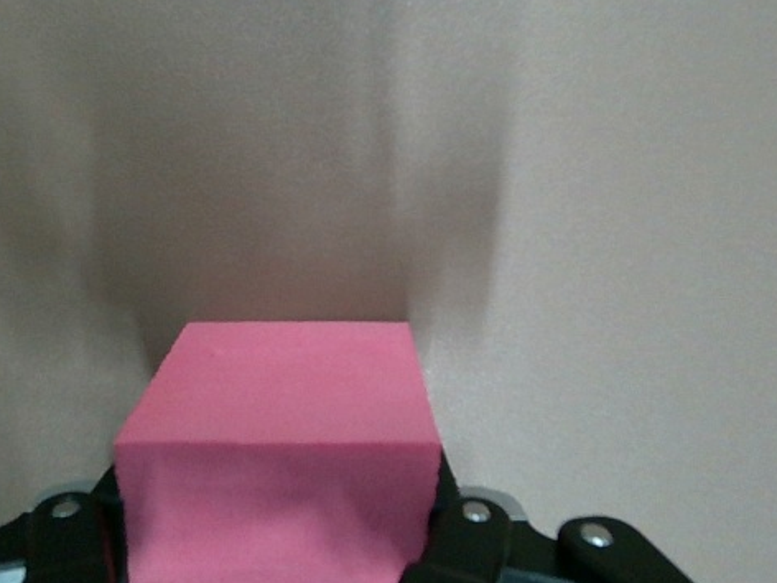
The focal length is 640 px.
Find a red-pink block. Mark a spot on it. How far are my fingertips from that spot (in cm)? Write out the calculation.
Where the fingertips would meet: pixel (289, 470), depth ≈ 16.4 cm
Red-pink block: pixel (279, 448), depth ≈ 11.5 cm
Ahead = object depth - fingertip depth = 11.5 - 16.4 = -4.9 cm
Right of the fingertips ≈ 0.1 cm
Down from the fingertips ≈ -2.3 cm
Distance = sqrt(ahead^2 + right^2 + down^2) = sqrt((-4.9)^2 + 0.1^2 + (-2.3)^2) = 5.4 cm
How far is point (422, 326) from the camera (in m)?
0.17
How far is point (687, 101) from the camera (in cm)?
15.9
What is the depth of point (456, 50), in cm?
15.6
